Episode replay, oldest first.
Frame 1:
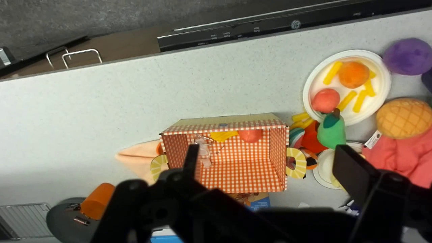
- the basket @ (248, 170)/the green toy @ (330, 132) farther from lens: The basket
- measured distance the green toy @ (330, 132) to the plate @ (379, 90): 14.3 cm
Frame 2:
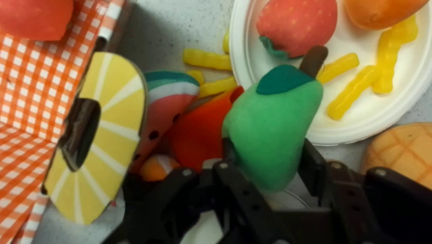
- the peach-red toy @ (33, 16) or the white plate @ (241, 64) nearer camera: The peach-red toy
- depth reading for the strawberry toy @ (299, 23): 15.3 cm
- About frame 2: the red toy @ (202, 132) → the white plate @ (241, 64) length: 6.0 cm
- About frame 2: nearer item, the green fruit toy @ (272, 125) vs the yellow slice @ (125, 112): The yellow slice
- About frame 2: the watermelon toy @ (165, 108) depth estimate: 15.7 cm
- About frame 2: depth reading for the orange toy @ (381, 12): 16.4 cm
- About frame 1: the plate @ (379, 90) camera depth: 53.2 cm
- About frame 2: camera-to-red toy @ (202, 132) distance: 17.7 cm
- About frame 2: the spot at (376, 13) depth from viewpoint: 16.7 cm
